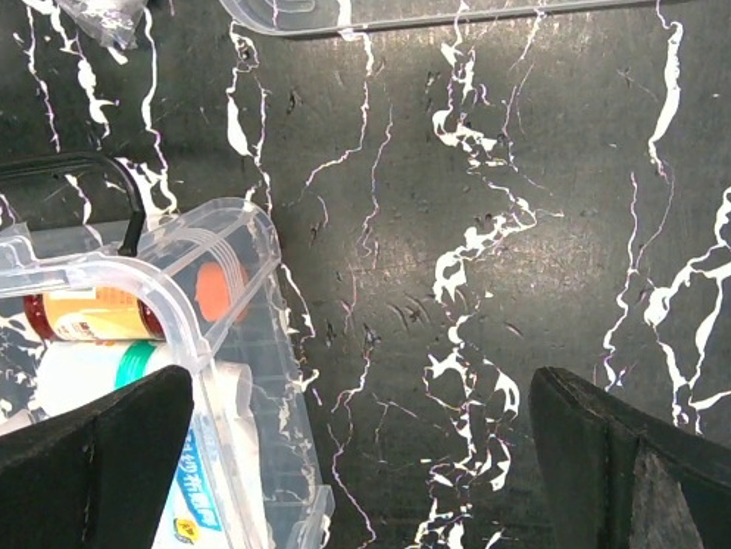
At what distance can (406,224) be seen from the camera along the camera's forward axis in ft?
0.946

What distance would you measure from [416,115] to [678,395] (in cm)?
20.1

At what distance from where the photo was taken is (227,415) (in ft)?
0.665

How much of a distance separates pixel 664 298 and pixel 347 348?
165 mm

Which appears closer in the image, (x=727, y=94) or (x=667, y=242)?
(x=727, y=94)

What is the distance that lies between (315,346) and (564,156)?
6.30 inches

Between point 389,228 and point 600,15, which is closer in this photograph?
point 600,15

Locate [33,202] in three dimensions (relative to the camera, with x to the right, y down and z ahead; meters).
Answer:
(-0.174, -0.037, 0.311)

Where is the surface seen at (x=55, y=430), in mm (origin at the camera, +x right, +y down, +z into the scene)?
(-51, 26, 95)

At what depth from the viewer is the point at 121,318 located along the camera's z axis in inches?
10.83

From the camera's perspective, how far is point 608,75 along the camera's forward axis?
0.834 feet

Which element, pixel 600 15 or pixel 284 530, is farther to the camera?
pixel 284 530

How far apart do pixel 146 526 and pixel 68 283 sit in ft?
0.306

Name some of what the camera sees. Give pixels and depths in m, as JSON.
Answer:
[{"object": "amber bottle", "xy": [88, 312], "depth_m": 0.276}]

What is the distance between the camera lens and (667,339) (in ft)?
0.949

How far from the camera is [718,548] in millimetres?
64

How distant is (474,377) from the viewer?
31.1 centimetres

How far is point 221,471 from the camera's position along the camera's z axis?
201 mm
